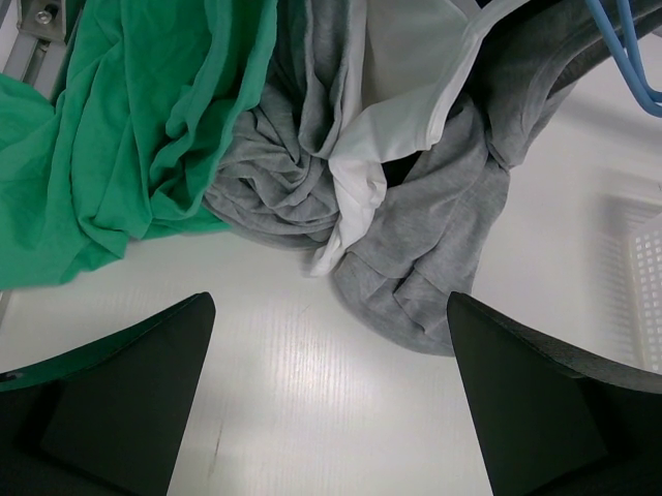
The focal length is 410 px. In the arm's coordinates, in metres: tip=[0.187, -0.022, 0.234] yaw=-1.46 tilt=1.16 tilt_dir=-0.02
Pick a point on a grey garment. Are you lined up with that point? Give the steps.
Grey garment: at (272, 191)
Spot straight below the gripper: (261, 335)
Offset right in the picture ≈ -0.001 m
Offset up in the picture ≈ 0.114 m
Picture right, in the arm's axes = (cos(yaw), sin(yaw)) = (cos(-1.46), sin(-1.46)) = (0.111, -0.994)
Picture up, in the arm's axes = (-sin(yaw), cos(yaw)) = (0.994, 0.111)
Move = offset right × picture right + offset up × picture up = -0.001 × (0.111, -0.994) + 0.114 × (0.994, 0.111) = (0.113, 0.014) m
New position = tip + move = (0.187, -0.022) + (0.113, 0.014) = (0.300, -0.008) m
Distance to move = √(0.113² + 0.014²) = 0.114 m
Lined up (within 0.02 m)? 0.114 ≥ 0.02, so no
